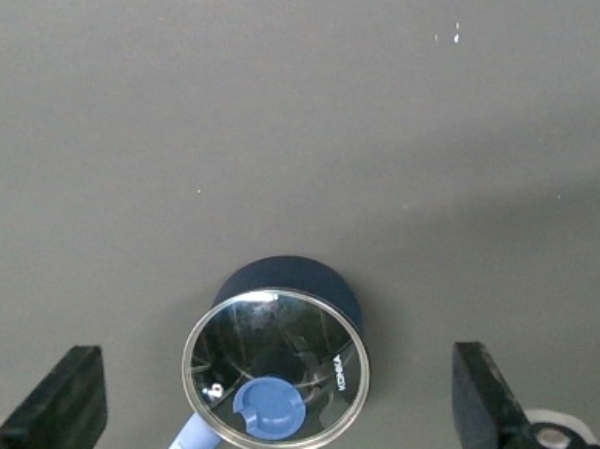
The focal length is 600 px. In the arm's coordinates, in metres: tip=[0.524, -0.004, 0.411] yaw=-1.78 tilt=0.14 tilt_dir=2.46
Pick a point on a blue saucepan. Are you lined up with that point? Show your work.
Blue saucepan: at (275, 374)
Spot straight below the gripper: (335, 128)
Error right in the picture ~ -0.053 m
Error up in the picture ~ -0.204 m
Picture right, in the arm's axes = (cos(yaw), sin(yaw)) = (cos(-1.78), sin(-1.78)) = (-0.208, -0.978)
Picture up, in the arm's axes = (-sin(yaw), cos(yaw)) = (0.978, -0.208)
Move = error right * picture right + error up * picture up = -0.053 * (-0.208, -0.978) + (-0.204) * (0.978, -0.208) = (-0.188, 0.094) m
New position = tip + move = (0.524, -0.004) + (-0.188, 0.094) = (0.336, 0.090) m
Distance to move = sqrt((-0.188)**2 + 0.094**2) = 0.210 m
Lined up (within 0.02 m)? 0.210 >= 0.02, so no
